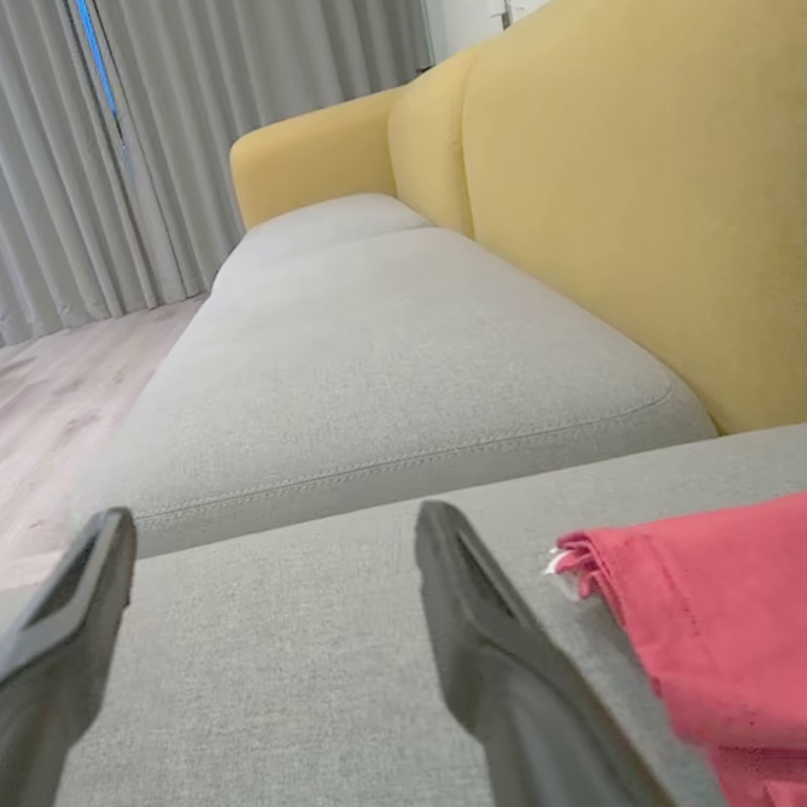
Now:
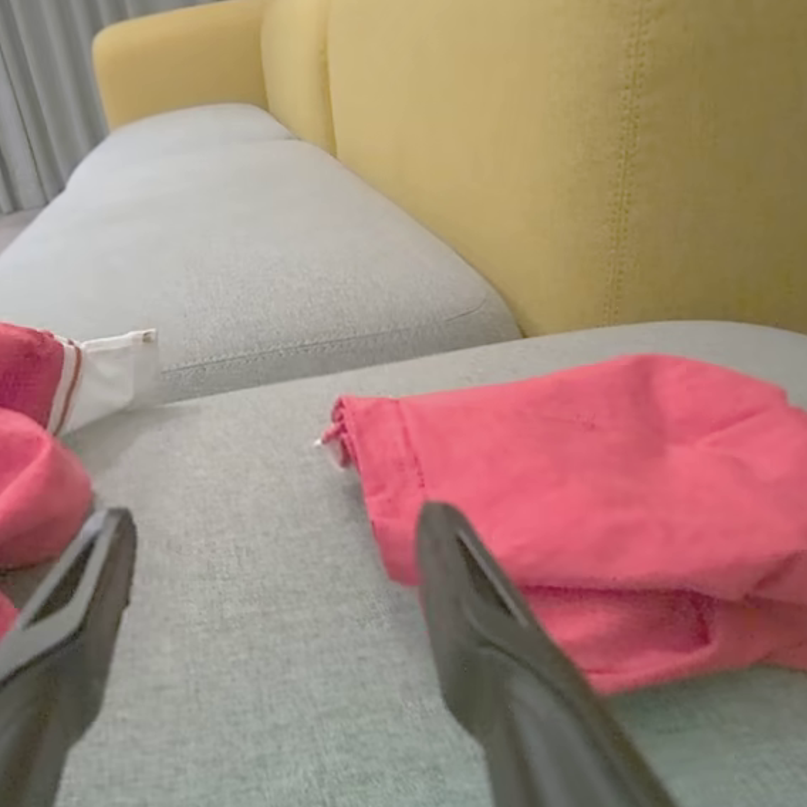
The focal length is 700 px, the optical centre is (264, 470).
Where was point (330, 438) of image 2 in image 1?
[566, 569]
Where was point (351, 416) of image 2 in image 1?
[601, 553]
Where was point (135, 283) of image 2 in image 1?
[303, 386]
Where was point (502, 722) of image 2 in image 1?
on the gripper
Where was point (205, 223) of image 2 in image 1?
[361, 321]
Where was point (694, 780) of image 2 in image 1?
out of view
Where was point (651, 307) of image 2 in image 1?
out of view
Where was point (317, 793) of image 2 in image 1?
out of view
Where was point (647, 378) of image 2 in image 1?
out of view
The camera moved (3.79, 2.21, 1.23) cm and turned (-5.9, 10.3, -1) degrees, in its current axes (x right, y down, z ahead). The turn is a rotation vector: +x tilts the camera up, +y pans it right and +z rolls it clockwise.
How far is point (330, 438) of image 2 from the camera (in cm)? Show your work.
In image 1: (566, 569)
Lens distortion: small
Without the rotation = (566, 569) rotated by (5.9, -10.3, 1) degrees = (423, 496)
Disparity in x = 423 - 330 = 93 px
Pixels from centre = 423 - 264 = 159 px
Depth = (focal length · move right - pixels from centre · move ahead) / disparity = (700 · 3.79 - 159 · 1.23) / 93 = (2653 - 195.57) / 93 = 2457.43 / 93 = 26.4 cm
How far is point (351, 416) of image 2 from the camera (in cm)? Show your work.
In image 1: (601, 553)
Lens distortion: small
Without the rotation = (601, 553) rotated by (5.9, -10.3, 1) degrees = (454, 482)
Disparity in x = 454 - 351 = 103 px
Pixels from centre = 454 - 264 = 190 px
Depth = (focal length · move right - pixels from centre · move ahead) / disparity = (700 · 3.79 - 190 · 1.23) / 103 = (2653 - 233.7) / 103 = 2419.3 / 103 = 23.5 cm
